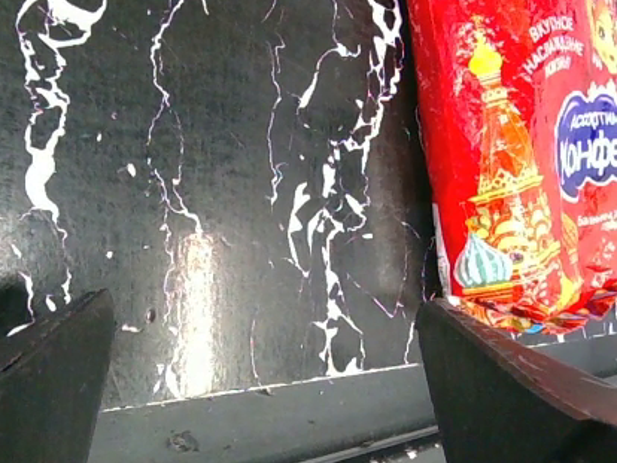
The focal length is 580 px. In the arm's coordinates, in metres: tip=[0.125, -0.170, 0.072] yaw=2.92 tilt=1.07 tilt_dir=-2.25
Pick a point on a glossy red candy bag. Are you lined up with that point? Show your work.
Glossy red candy bag: pixel (514, 17)
Going straight down, the gripper lands at: (148, 300)
Offset right in the image ≈ 0.161 m
Offset up in the image ≈ 0.130 m
Image right, in the arm's axes = (cos(yaw), sin(yaw)) = (cos(2.92), sin(2.92)) = (-0.976, 0.220)
Image up, in the arm's axes = (-sin(yaw), cos(yaw)) = (-0.220, -0.976)
Move = offset right × image right + offset up × image up = 0.161 × (-0.976, 0.220) + 0.130 × (-0.220, -0.976) = (-0.186, -0.091) m
New position = tip + move = (0.125, -0.170) + (-0.186, -0.091) = (-0.061, -0.261) m
Distance to move = √((-0.186)² + (-0.091)²) = 0.207 m
Lined up (within 0.02 m)? 0.207 ≥ 0.02, so no
